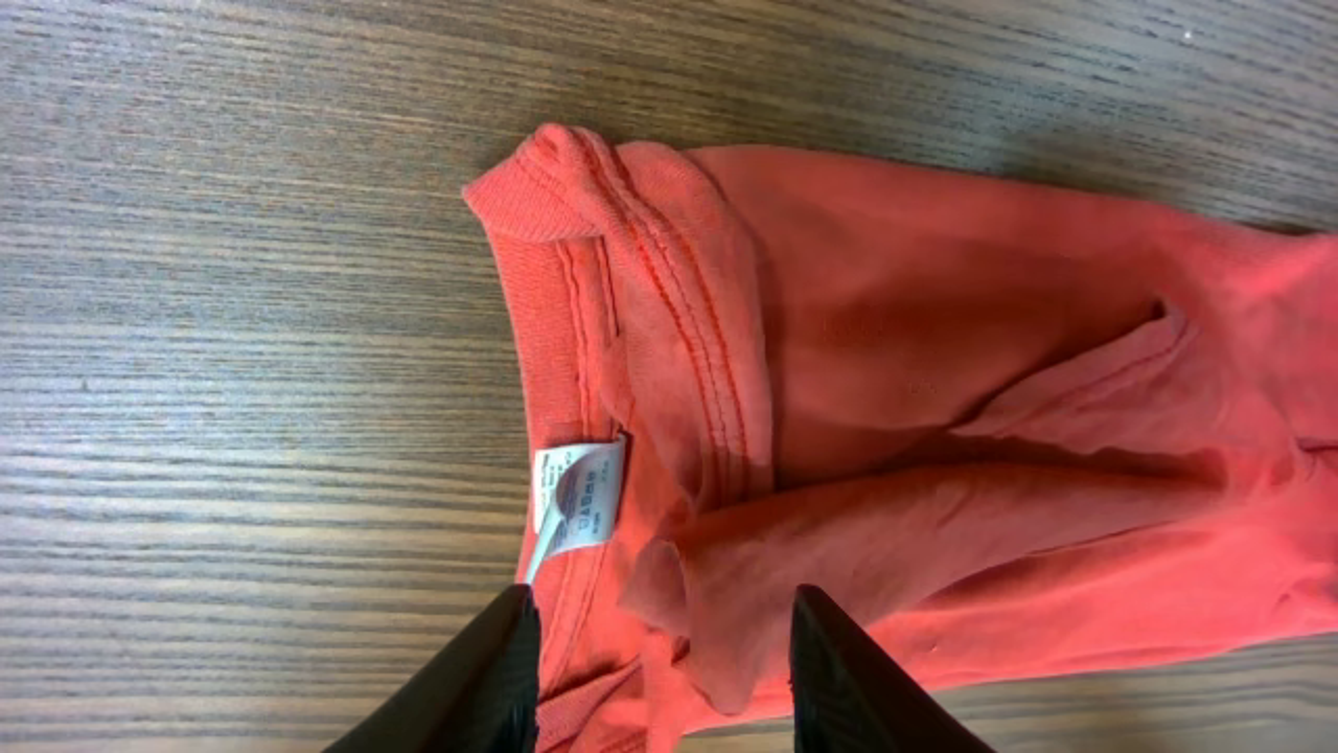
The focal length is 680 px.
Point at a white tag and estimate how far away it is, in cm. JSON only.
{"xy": [578, 469], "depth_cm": 17.2}
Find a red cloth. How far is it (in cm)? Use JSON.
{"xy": [964, 385], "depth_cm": 19.0}
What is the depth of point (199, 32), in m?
0.125
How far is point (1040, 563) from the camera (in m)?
0.228
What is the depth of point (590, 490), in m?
0.176
